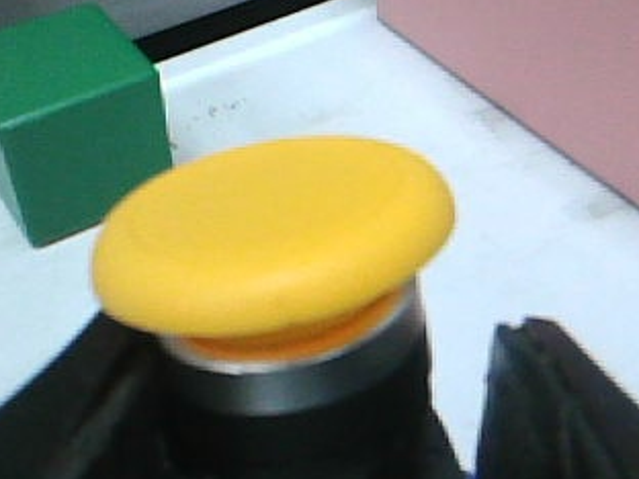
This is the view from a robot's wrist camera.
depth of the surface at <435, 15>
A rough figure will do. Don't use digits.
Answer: Thirty-five centimetres
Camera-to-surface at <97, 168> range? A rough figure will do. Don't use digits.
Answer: Thirty centimetres
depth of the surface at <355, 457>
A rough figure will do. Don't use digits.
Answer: Ten centimetres
